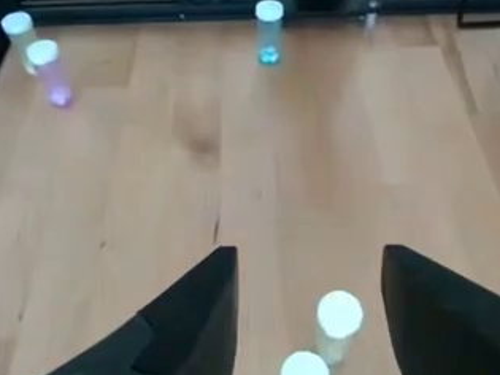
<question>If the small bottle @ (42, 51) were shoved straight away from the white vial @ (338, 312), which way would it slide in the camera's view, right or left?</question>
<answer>Left.</answer>
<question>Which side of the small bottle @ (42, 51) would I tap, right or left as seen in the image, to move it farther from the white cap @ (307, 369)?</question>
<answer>Right.</answer>
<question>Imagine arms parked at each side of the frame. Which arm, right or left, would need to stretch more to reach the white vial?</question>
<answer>Left.</answer>
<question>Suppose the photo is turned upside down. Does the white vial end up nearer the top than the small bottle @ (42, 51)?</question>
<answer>Yes.</answer>
